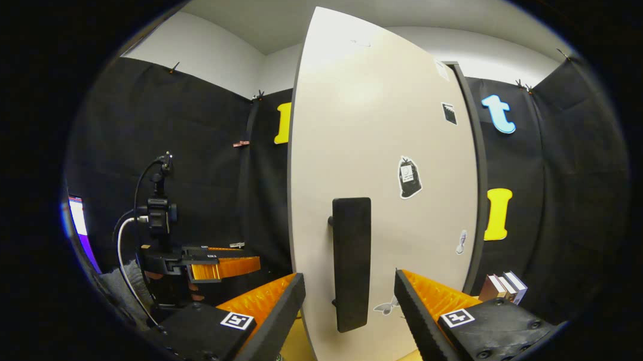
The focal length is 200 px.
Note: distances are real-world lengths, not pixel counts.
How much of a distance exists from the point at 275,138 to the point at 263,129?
5.46 inches

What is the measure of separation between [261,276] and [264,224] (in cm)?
40.6

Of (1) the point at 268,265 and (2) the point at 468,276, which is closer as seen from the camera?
(2) the point at 468,276

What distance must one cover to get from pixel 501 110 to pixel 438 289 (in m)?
1.079

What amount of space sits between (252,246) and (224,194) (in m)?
0.393

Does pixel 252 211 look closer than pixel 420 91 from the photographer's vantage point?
No

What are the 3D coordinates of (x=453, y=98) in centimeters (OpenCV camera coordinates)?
(23.5, -17.8, 26.1)

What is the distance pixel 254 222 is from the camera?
42.85 inches

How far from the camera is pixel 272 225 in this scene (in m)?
1.040

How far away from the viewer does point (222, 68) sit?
109.3 cm

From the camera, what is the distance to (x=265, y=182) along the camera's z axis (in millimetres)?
1078

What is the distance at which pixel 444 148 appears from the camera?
0.730 feet

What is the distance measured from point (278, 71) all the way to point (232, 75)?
367 millimetres

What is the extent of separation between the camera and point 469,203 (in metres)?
0.250

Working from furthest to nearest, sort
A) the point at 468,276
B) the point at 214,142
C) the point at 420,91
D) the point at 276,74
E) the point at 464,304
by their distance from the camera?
1. the point at 276,74
2. the point at 214,142
3. the point at 468,276
4. the point at 420,91
5. the point at 464,304

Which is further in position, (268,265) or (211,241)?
(268,265)

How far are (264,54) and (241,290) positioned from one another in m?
2.217

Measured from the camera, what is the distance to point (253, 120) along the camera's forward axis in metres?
1.183

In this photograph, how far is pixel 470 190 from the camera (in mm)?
254

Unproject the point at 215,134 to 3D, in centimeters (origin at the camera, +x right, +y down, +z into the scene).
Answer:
(-62.8, -30.5, 97.8)

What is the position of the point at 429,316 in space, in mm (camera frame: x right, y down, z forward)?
(52, 79, 62)

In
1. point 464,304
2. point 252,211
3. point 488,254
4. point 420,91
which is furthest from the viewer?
point 252,211

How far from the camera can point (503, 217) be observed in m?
0.573
